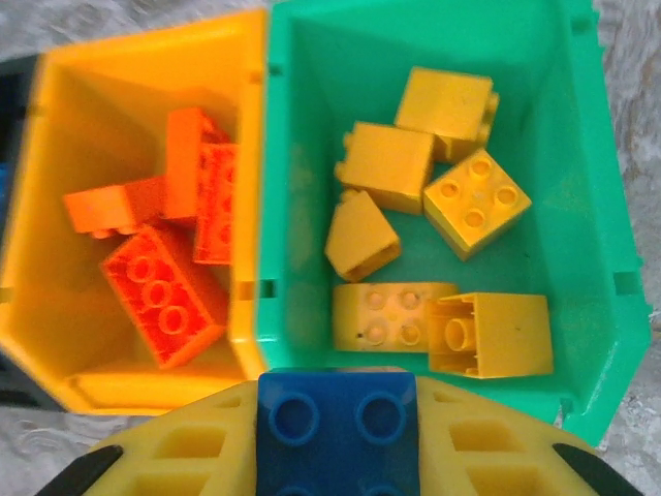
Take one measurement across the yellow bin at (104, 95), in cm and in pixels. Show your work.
Real size ≈ 17.8 cm
Edge pixels: (130, 414), (135, 36)
Size in the image = √((135 − 130)² + (414 − 36)²) = 378 px
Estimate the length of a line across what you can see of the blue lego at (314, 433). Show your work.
Real size ≈ 2.9 cm
Edge pixels: (256, 433), (417, 433)
Size in the image = 417 − 256 = 161 px
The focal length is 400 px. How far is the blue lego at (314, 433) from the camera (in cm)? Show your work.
Distance = focal length × real size ÷ size in the image = 400 × 2.9 ÷ 161 = 7.2 cm
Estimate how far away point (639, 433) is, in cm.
17.2
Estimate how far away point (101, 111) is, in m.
0.22
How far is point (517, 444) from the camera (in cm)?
6.9
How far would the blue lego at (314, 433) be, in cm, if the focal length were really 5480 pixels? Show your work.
Distance = focal length × real size ÷ size in the image = 5480 × 2.9 ÷ 161 = 98.7 cm
